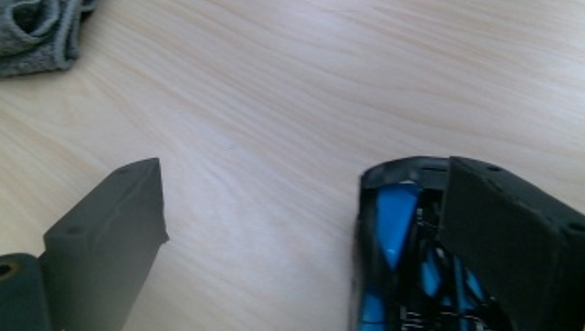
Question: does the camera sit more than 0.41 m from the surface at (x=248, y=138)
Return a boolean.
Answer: False

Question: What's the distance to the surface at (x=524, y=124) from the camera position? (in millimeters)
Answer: 200

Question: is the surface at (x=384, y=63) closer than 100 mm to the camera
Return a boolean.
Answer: False

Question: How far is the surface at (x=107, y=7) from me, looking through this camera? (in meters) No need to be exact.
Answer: 0.27

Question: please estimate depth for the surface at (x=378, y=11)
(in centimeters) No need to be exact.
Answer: 25

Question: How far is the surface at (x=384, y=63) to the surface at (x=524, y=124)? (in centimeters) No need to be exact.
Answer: 8

